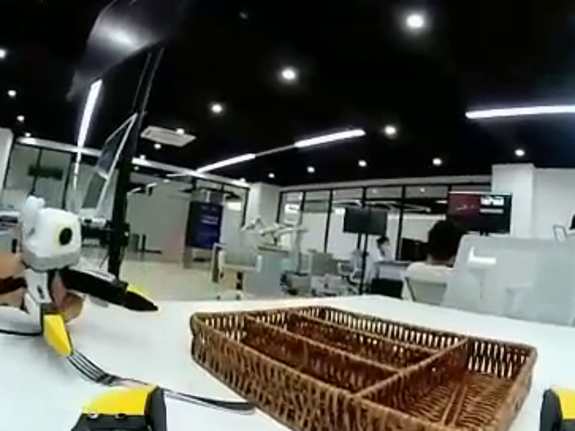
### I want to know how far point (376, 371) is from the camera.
It's roughly 27.6cm from the lens.

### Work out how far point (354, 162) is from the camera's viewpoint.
555.0cm from the camera.

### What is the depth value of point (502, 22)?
The depth is 197.0cm.

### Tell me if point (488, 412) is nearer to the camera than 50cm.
yep

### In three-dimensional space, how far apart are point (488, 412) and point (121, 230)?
About 88.2cm.

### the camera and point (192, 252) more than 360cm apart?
yep

